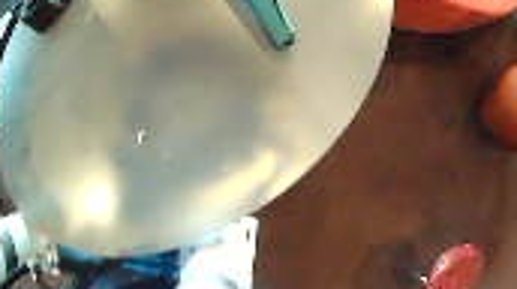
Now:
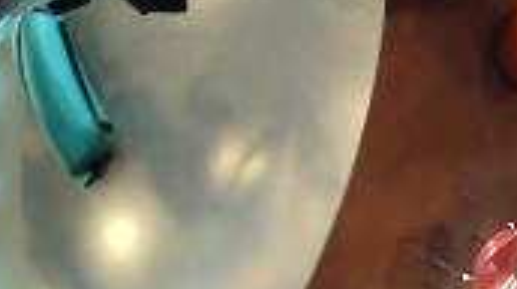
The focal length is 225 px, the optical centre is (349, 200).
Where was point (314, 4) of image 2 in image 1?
[361, 50]
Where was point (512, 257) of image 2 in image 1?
[469, 279]
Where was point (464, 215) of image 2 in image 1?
[432, 239]
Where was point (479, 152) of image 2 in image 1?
[452, 187]
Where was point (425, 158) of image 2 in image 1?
[405, 180]
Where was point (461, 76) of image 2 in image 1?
[445, 122]
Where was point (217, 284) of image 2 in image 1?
[306, 123]
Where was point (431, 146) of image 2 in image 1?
[411, 172]
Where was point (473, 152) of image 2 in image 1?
[447, 186]
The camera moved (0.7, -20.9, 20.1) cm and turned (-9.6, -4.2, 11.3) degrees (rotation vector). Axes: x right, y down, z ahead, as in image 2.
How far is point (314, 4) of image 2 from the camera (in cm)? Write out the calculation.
In image 1: (361, 50)
Lens distortion: too large to triangulate
Depth: about 9.2 cm
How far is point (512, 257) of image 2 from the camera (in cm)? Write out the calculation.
In image 1: (469, 279)
Lens distortion: too large to triangulate
Depth: about 98.1 cm
